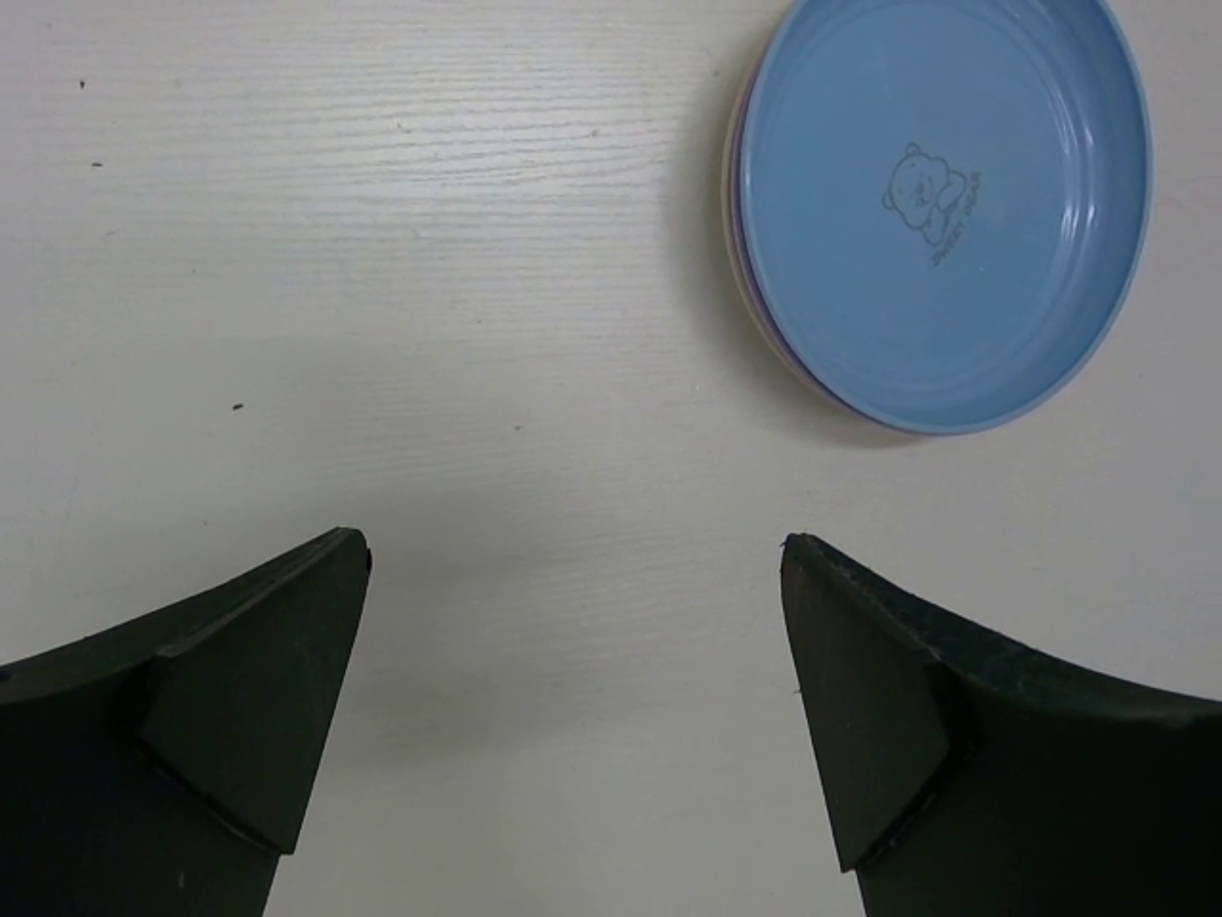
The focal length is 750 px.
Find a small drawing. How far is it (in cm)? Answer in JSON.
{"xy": [927, 190], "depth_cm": 31.8}
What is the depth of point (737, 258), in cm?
29.3
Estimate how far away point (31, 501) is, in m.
0.28
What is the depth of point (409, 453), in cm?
30.7
